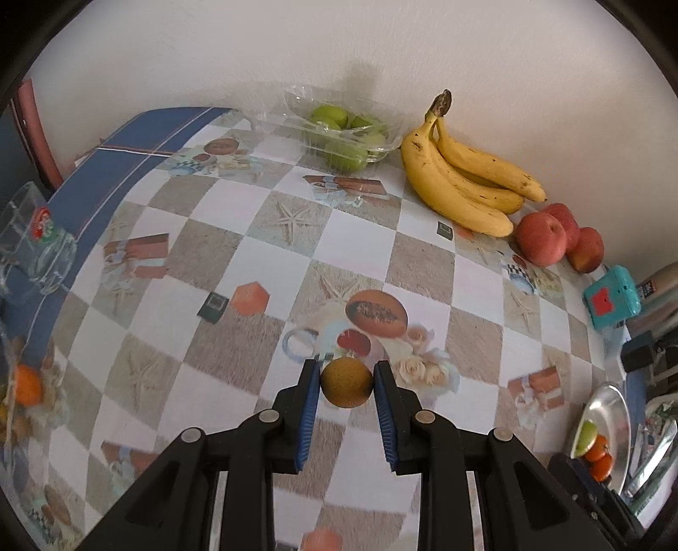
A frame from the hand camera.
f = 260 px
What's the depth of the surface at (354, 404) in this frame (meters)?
approx. 0.120 m
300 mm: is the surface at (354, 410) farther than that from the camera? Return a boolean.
false
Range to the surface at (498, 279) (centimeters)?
approx. 25.5 cm
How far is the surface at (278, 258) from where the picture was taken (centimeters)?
approx. 22.1 cm
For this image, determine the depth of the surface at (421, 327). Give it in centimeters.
approx. 21.7 cm
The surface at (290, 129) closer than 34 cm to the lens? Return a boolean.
true
